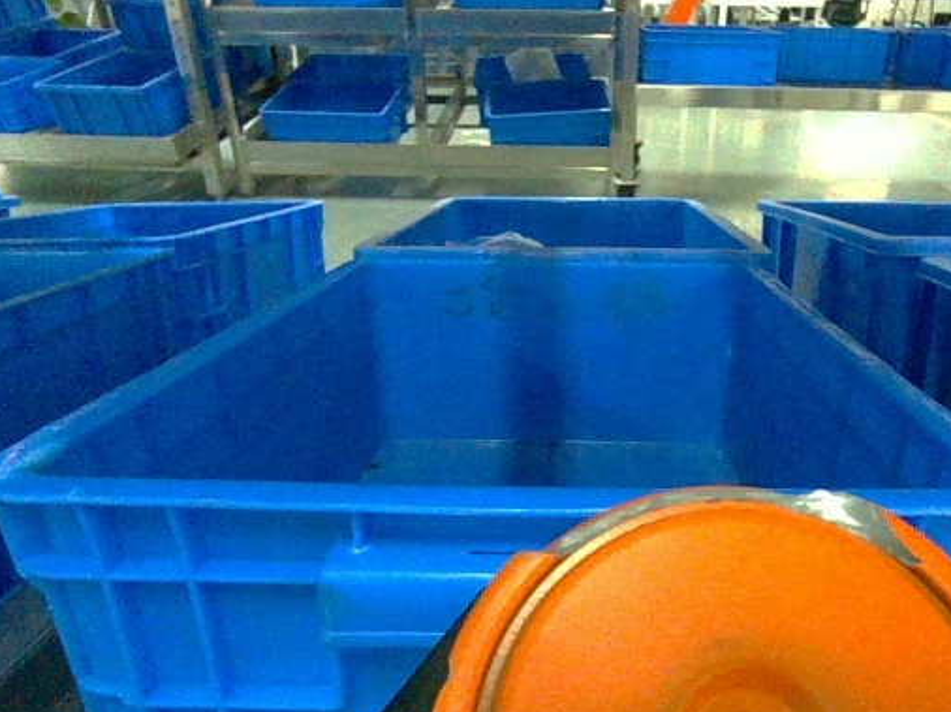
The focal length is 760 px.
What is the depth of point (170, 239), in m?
0.668
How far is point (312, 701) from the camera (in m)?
0.240
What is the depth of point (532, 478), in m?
0.602
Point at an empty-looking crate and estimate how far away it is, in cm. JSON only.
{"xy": [262, 526], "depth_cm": 21.8}
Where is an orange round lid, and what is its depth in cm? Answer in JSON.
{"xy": [730, 677], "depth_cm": 6.5}
